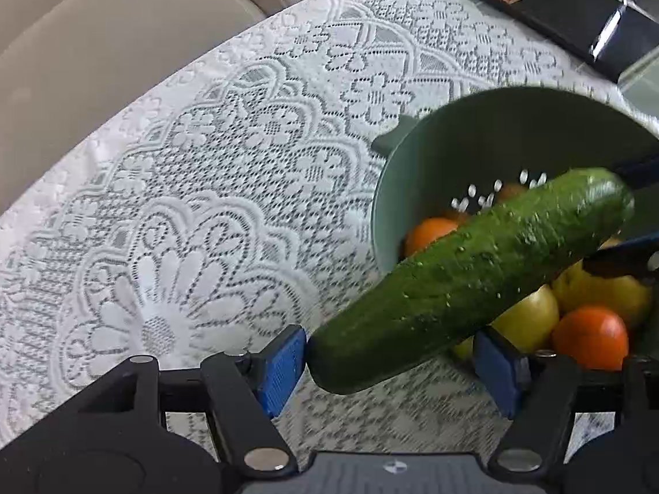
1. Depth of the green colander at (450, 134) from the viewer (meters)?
0.268
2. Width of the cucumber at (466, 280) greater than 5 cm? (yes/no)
no
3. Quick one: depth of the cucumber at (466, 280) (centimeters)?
13.9
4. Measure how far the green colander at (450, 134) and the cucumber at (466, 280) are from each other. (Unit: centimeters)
15.1
